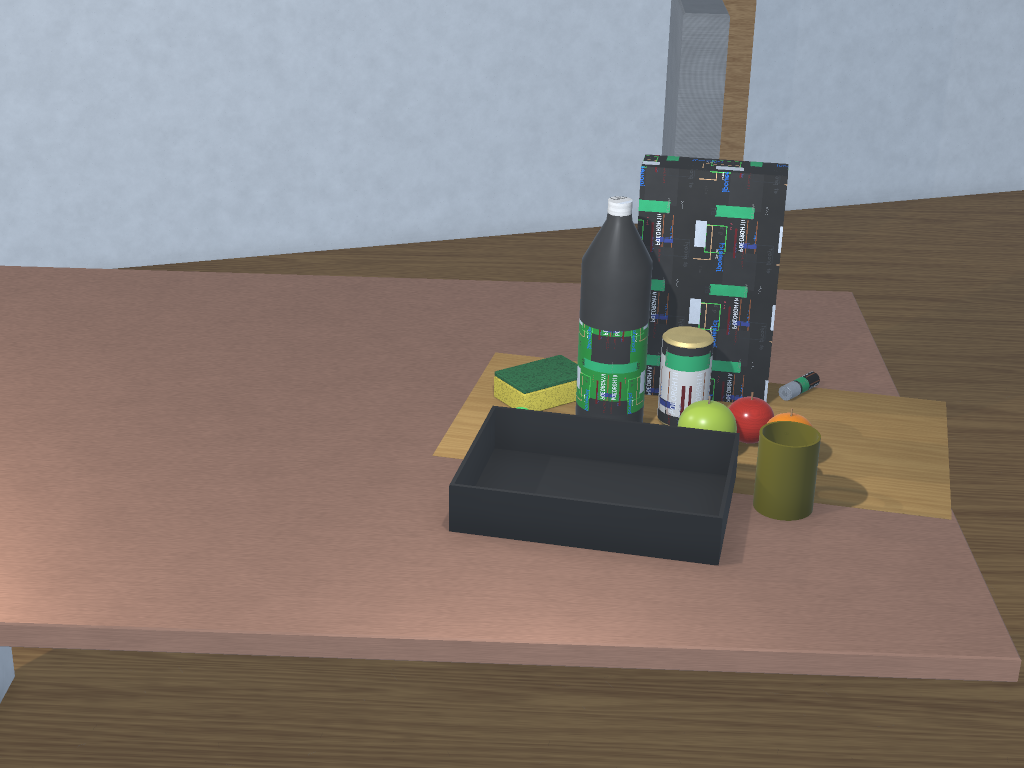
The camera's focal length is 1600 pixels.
[request] How long do you think the bottle is? Measure in m.
[reply] 0.28 meters
[request] Could a parallel gripper set to 0.1 meters close around the bottle? Return a boolean.
[reply] true
